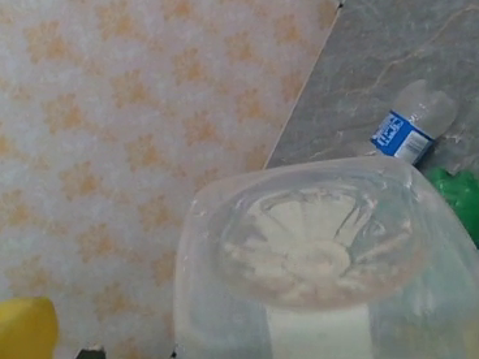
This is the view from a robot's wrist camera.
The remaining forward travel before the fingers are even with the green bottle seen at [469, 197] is 309 mm.
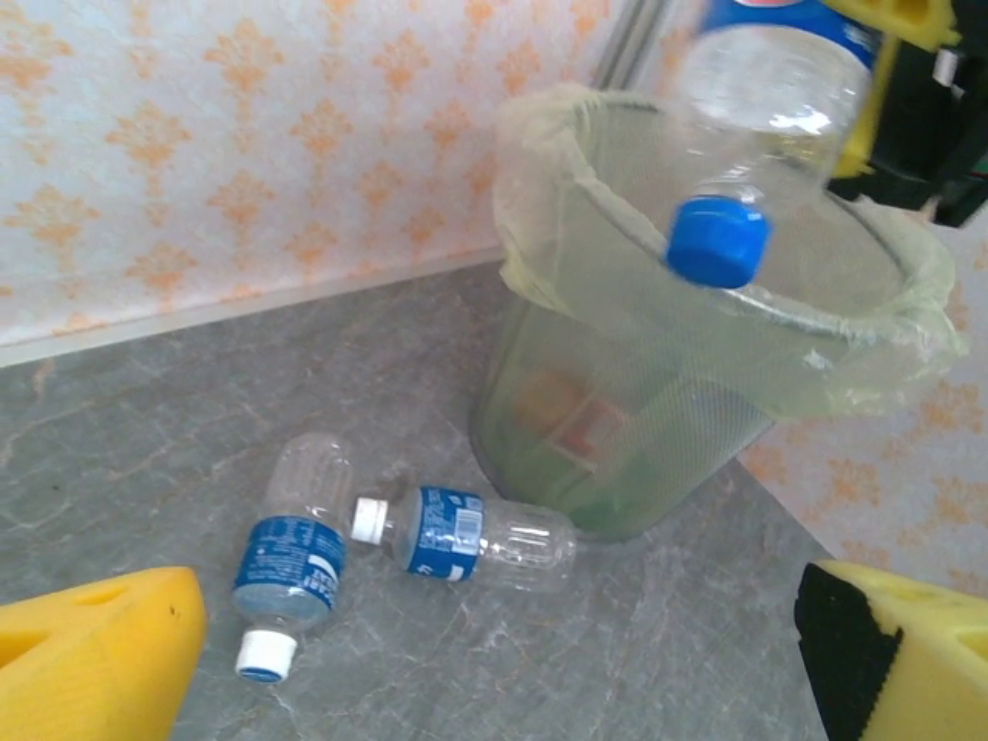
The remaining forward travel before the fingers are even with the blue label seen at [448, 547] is 252 mm.
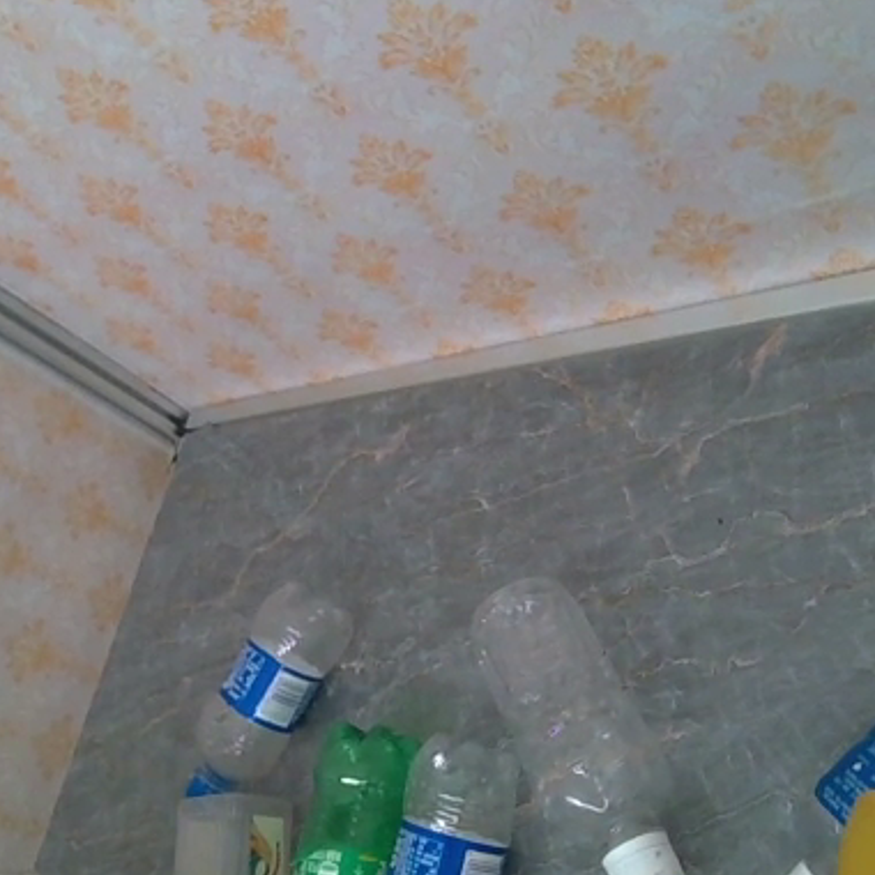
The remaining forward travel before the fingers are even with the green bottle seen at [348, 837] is 282 mm.
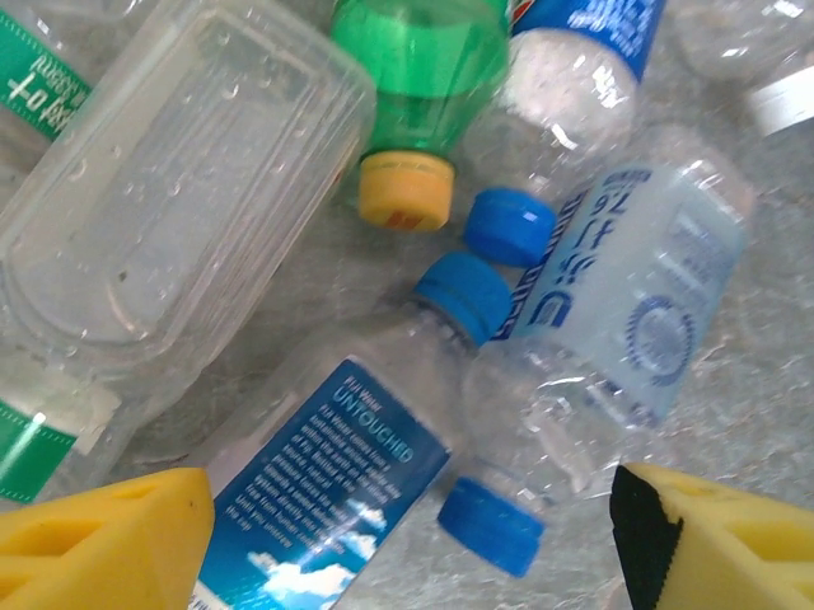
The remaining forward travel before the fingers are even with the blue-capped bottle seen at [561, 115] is 114 mm.
